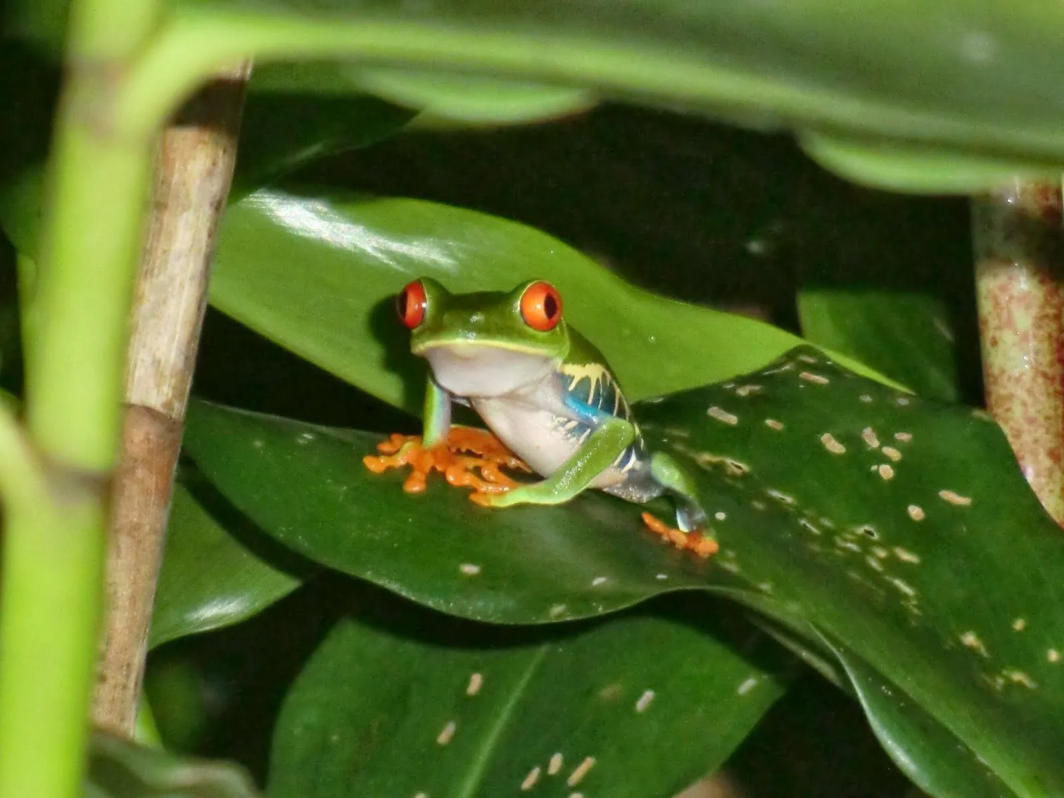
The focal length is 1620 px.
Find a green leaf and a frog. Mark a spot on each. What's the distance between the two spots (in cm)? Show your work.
Green leaf: at (461, 249), depth: about 22.6 cm
Frog: at (530, 411), depth: about 22.6 cm
Offset across the image: about 2.5 cm
Depth offset = 22.6 - 22.6 = 0.0 cm
Total distance = sqrt(offset across the image^2 + depth offset^2) = sqrt(2.5^2 + 0.0^2) = 2.5 cm
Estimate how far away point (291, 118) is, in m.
0.194
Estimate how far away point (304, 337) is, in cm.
21.1
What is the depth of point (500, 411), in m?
0.226
